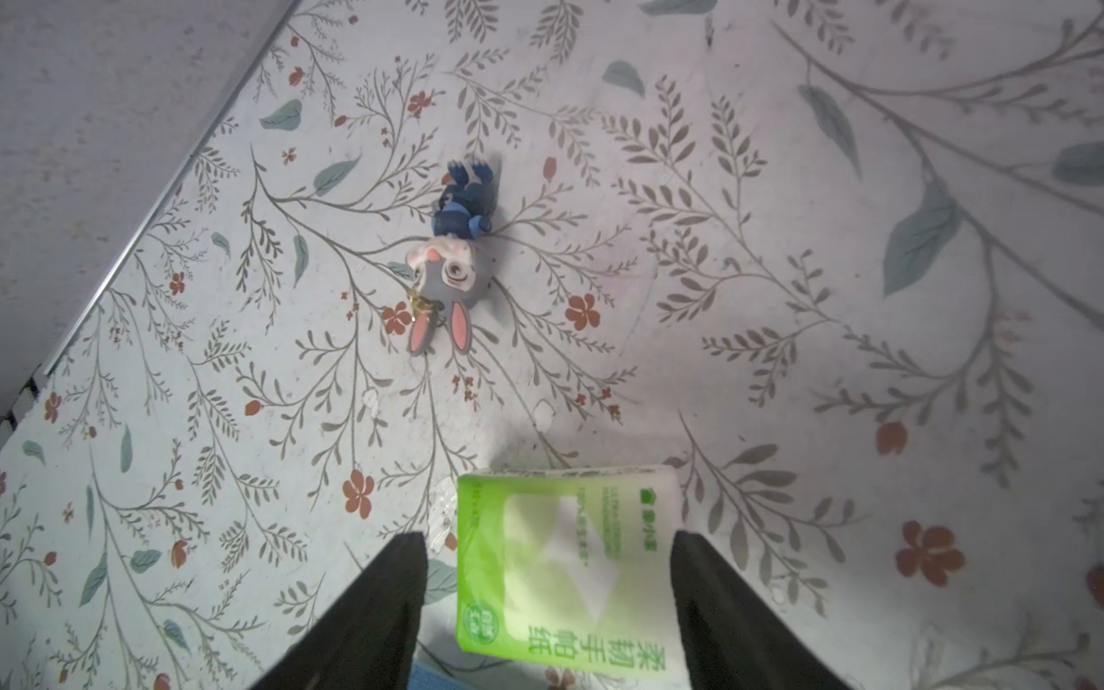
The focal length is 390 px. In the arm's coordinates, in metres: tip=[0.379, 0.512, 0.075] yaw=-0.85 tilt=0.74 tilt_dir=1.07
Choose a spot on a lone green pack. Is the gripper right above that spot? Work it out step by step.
Lone green pack: pixel (568, 568)
Where the gripper would land: (571, 536)
Gap right in the picture: about -0.001 m
Gap up in the picture: about -0.009 m
Picture right, in the arm's axes = (cos(yaw), sin(yaw)) = (cos(-0.85), sin(-0.85)) = (0.660, -0.751)
Picture up, in the arm's axes = (-sin(yaw), cos(yaw)) = (0.751, 0.660)
Move = gap right * picture right + gap up * picture up = -0.001 * (0.660, -0.751) + (-0.009) * (0.751, 0.660) = (-0.007, -0.005) m
Goal = tip + move = (0.379, 0.512) + (-0.007, -0.005) = (0.372, 0.507) m
Distance to move = sqrt((-0.007)^2 + (-0.005)^2) = 0.009 m
Lined up (within 0.02 m)? 0.009 < 0.02, so yes
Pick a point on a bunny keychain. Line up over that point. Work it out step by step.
Bunny keychain: pixel (447, 263)
Where the gripper would land: (571, 536)
Gap right in the picture: about -0.047 m
Gap up in the picture: about 0.087 m
Picture right, in the arm's axes = (cos(yaw), sin(yaw)) = (cos(-0.85), sin(-0.85)) = (0.660, -0.751)
Picture up, in the arm's axes = (-sin(yaw), cos(yaw)) = (0.751, 0.660)
Move = gap right * picture right + gap up * picture up = -0.047 * (0.660, -0.751) + 0.087 * (0.751, 0.660) = (0.034, 0.093) m
Goal = tip + move = (0.379, 0.512) + (0.034, 0.093) = (0.413, 0.605) m
Distance to move = sqrt(0.034^2 + 0.093^2) = 0.099 m
Lined up before moving (within 0.02 m)? 0.099 >= 0.02, so no
